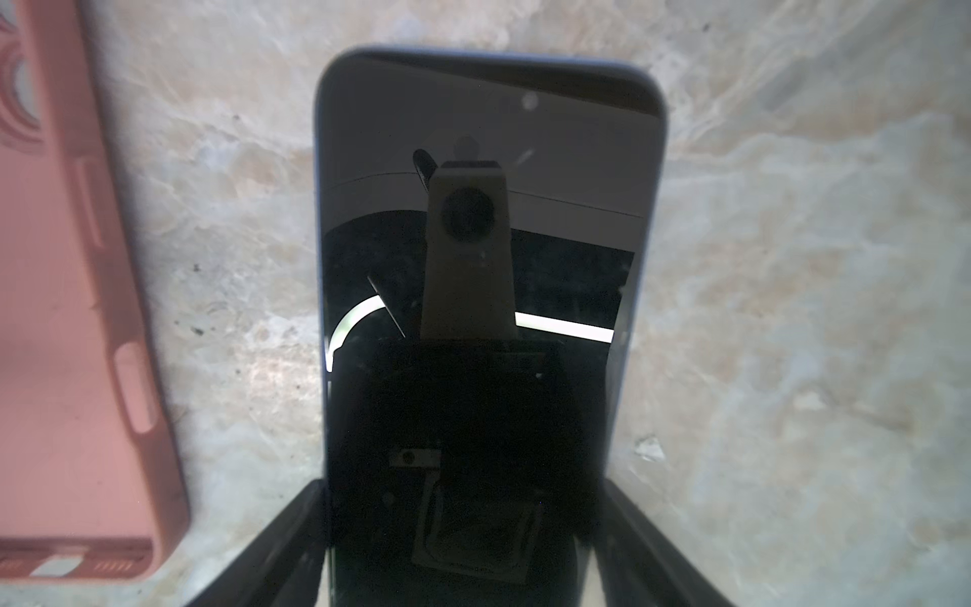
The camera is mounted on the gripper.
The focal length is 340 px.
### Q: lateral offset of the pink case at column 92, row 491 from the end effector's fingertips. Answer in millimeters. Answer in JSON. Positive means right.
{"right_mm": -106}

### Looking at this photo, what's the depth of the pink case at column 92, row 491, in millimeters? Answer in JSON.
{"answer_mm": 99}

